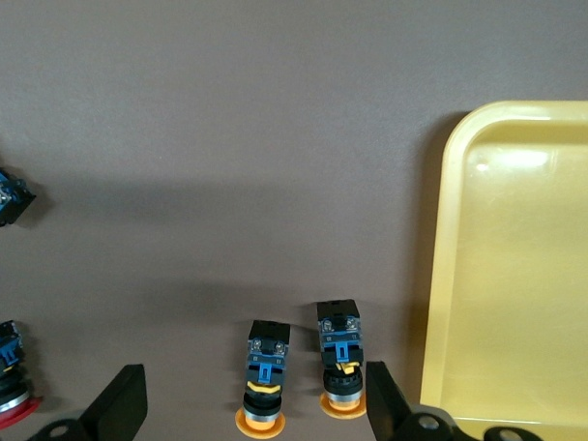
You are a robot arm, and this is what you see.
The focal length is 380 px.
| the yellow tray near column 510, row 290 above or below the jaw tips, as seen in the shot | above |
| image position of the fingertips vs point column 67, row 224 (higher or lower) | lower |
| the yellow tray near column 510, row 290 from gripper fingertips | 22 cm |
